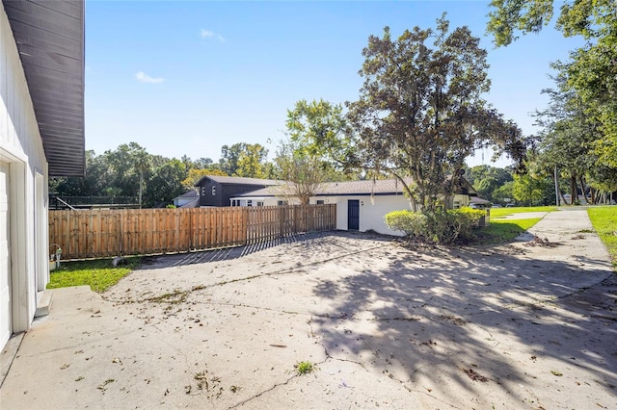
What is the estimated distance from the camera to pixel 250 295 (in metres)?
5.58

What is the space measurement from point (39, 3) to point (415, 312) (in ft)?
21.0

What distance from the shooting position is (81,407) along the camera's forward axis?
8.05ft

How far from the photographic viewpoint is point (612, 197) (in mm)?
45031

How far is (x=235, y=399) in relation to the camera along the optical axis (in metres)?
2.57

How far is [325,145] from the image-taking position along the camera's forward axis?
1336 cm

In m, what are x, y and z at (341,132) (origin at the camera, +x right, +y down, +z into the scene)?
(1.54, -3.38, 13.31)

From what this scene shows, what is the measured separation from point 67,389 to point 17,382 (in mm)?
566

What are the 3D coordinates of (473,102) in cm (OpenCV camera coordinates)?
(644, -400, 1117)

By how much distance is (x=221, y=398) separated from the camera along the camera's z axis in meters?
2.58

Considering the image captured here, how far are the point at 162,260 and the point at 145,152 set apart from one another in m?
31.3

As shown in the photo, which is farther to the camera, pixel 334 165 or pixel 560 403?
pixel 334 165

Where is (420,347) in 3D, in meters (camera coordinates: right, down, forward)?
(1.38, 1.76, 3.53)

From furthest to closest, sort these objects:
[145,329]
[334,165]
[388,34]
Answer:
[334,165]
[388,34]
[145,329]

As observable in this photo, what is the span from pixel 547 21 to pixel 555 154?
13.7 meters

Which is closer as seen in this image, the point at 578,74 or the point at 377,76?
the point at 578,74

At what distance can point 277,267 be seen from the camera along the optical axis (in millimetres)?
8094

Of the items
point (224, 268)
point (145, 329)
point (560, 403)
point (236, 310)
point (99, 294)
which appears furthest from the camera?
point (224, 268)

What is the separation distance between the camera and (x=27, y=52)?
12.0ft

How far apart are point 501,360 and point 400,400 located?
1.51 metres

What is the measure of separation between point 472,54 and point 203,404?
43.3 ft

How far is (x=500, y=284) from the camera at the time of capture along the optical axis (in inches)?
248

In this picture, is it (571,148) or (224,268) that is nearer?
(224,268)
